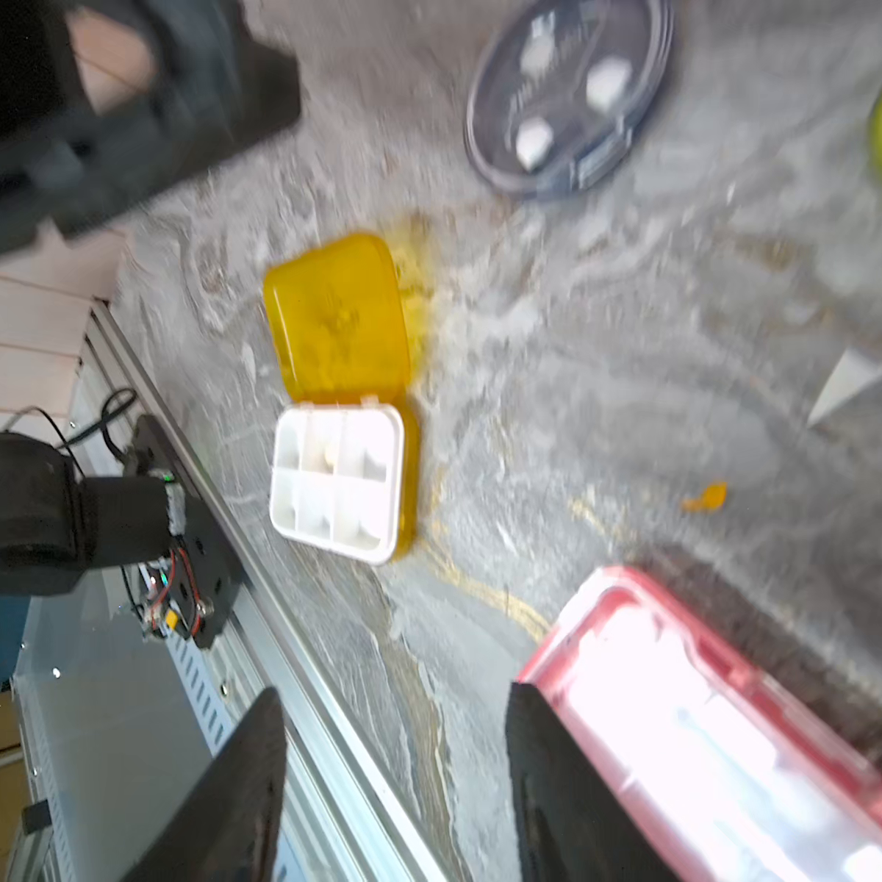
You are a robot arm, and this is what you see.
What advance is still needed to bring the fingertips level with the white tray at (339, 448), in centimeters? 14.9 centimeters
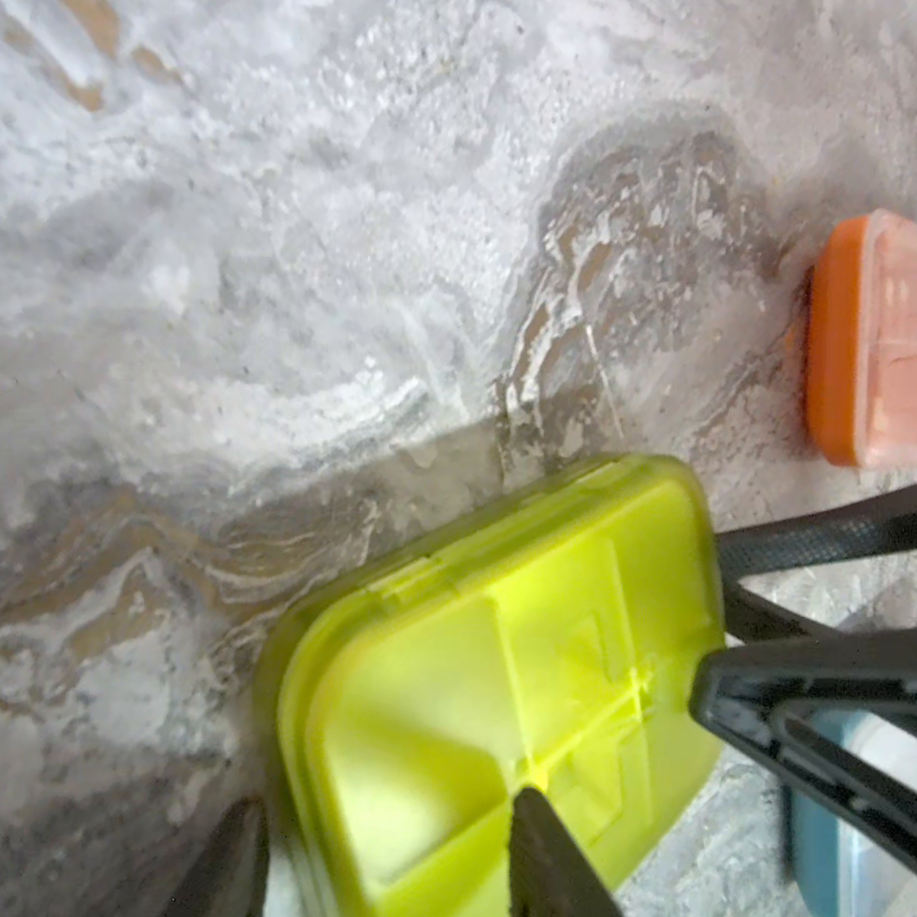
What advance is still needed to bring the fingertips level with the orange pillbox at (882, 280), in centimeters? 11.6 centimeters
